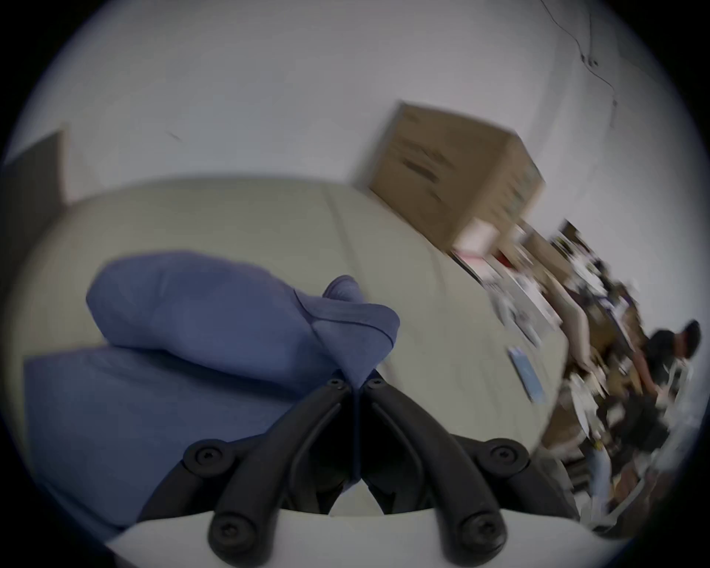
Input: Farther one, the spot at column 235, row 227 or the spot at column 321, row 117?
Output: The more distant is the spot at column 321, row 117.
Input: Estimate the distance between the camera and the spot at column 479, row 338. A rough figure will do.
Output: 40 centimeters from the camera.
Input: What's the depth of the spot at column 259, row 199 in this frame? A rough figure will do.
Output: Estimated at 52 centimeters.
Input: If I'm looking through this camera, how far away is the spot at column 506, row 212? A rough figure will do.
Output: The depth is 68 centimeters.
Input: Estimate depth: the spot at column 510, row 276. A rough figure will do.
Output: Around 62 centimeters.
Input: What's the depth to the spot at column 269, row 119? A rough figure will do.
Output: Its depth is about 60 centimeters.
Input: How far is the spot at column 321, row 117 from the spot at column 510, row 276? A rough figure will do.
Output: roughly 96 centimeters
